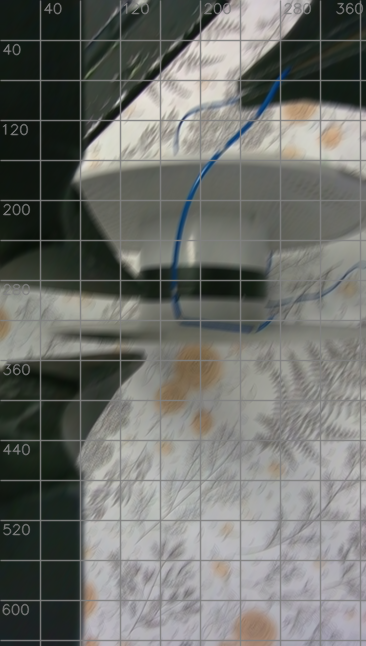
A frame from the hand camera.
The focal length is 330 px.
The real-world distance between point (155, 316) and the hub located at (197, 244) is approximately 4.5 centimeters.
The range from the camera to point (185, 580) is 32.8 centimeters.
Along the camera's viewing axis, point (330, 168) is 12.4 centimeters out.
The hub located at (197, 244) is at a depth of 16.9 centimeters.
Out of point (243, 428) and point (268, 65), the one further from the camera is point (243, 428).
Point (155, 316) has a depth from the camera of 18.2 centimeters.
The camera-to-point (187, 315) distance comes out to 17.3 centimeters.
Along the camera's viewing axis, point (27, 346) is 34.3 centimeters out.
